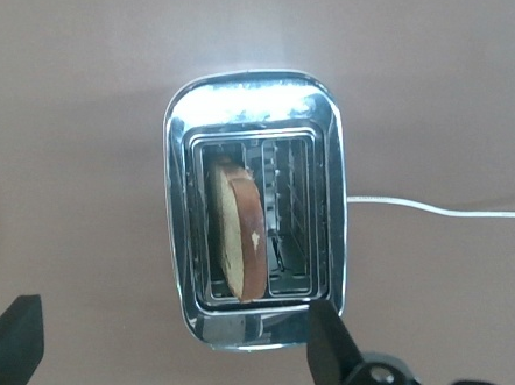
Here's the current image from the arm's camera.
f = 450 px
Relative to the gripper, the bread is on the right.
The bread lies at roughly 34.3 centimetres from the camera.
